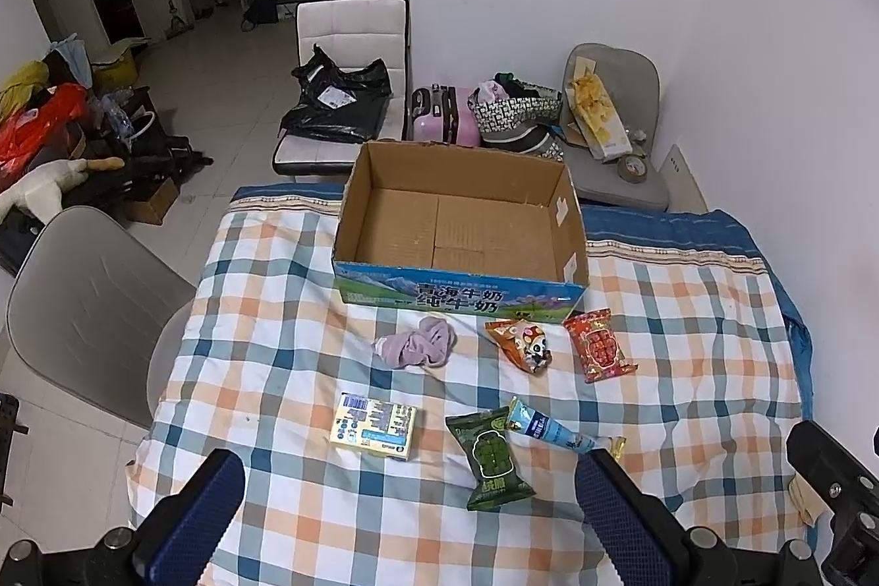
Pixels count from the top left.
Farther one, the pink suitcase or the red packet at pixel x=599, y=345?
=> The pink suitcase
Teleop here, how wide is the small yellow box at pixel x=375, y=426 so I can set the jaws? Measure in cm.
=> Roughly 6.1 cm
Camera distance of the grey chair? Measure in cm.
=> Roughly 65.1 cm
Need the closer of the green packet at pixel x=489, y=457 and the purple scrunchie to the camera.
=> The green packet
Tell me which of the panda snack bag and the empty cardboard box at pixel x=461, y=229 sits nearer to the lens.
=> The panda snack bag
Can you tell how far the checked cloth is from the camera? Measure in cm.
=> Roughly 41.4 cm
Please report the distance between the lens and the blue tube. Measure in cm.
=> Roughly 47.6 cm
